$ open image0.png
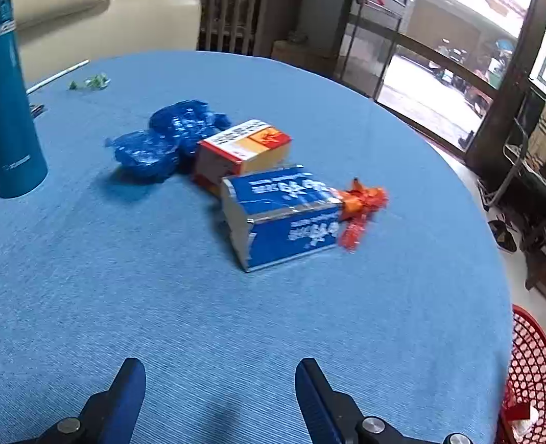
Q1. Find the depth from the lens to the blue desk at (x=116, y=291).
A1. 0.198 m

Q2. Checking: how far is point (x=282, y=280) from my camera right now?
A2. 0.239 m

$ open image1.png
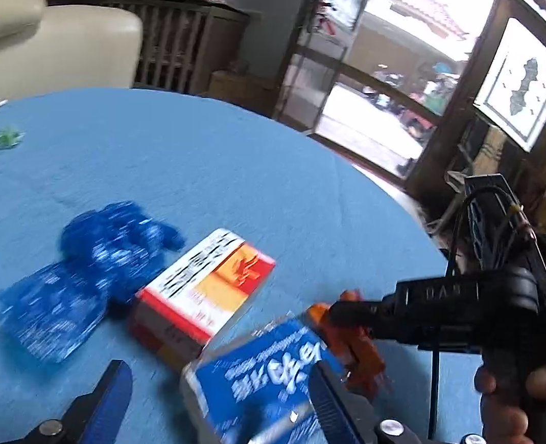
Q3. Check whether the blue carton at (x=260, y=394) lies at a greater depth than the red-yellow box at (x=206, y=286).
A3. nope

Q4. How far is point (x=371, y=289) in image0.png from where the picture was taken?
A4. 0.256 m

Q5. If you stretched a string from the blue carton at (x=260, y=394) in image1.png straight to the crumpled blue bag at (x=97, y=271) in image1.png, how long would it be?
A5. 0.112 m

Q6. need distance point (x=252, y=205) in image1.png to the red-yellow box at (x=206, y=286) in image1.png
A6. 0.183 m

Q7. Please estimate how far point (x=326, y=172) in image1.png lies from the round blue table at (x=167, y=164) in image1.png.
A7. 0.256 m

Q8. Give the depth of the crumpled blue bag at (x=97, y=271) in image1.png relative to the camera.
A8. 0.154 m

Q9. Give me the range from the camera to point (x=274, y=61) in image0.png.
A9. 0.697 m

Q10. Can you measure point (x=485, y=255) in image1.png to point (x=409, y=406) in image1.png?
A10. 0.146 m

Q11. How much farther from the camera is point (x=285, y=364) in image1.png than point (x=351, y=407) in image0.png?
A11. 0.079 m

